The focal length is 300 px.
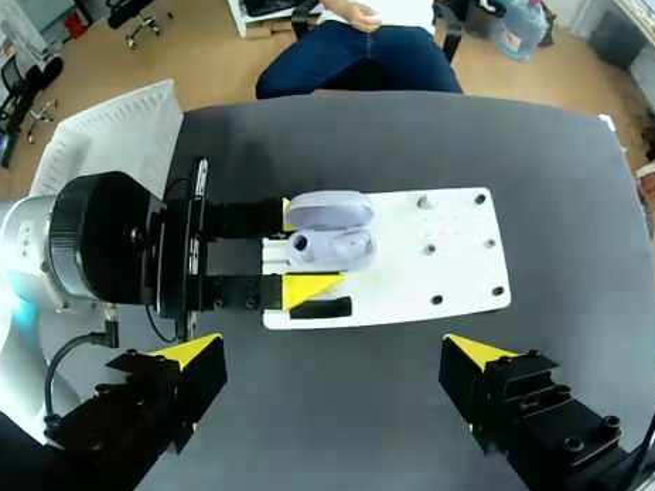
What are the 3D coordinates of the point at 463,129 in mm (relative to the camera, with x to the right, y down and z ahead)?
(203, -174, 394)

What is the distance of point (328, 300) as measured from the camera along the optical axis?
0.31 metres

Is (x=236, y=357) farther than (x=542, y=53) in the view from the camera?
No

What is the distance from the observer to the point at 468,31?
1469 mm

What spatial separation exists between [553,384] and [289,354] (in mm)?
301

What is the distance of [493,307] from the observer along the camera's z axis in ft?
1.03

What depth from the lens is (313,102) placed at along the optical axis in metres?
0.43

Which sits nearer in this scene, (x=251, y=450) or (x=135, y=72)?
(x=251, y=450)

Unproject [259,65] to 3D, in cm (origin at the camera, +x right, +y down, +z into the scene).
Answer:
(-41.2, -104.7, 149.9)

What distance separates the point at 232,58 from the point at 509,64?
175.2 cm

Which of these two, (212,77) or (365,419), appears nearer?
(365,419)

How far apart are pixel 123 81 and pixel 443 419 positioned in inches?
103.73

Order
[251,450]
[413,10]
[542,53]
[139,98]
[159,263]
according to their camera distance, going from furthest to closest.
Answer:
[542,53] → [413,10] → [139,98] → [251,450] → [159,263]

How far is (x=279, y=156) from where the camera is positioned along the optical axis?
0.41 metres

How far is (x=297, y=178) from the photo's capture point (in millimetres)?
393

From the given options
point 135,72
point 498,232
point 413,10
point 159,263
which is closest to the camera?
point 159,263

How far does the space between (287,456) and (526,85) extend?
2.00 metres

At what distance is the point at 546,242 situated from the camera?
33.2cm

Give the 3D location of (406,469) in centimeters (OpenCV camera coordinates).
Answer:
(9.0, 26.8, 27.5)

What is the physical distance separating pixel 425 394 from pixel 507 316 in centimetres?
13.8

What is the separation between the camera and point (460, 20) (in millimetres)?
1513

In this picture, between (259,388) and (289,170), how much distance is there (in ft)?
0.93

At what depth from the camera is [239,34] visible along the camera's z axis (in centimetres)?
162.7
